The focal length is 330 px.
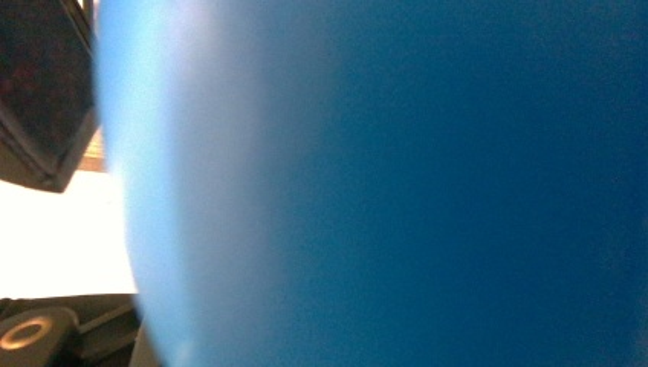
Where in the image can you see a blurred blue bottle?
[398, 184]

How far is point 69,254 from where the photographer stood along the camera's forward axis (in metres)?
1.125

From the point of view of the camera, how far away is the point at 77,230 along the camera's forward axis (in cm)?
119.9

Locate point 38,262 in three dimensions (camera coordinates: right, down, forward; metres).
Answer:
(-0.959, 0.267, 1.112)

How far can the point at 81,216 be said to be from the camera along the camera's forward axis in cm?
124.5

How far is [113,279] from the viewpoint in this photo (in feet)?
3.449

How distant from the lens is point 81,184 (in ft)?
4.486

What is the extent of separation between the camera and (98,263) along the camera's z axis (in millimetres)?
1096

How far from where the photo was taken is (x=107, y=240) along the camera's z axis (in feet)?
3.791

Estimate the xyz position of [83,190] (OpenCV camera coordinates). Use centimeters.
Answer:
(-97.9, 3.0, 134.4)

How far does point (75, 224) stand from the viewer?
3.999ft
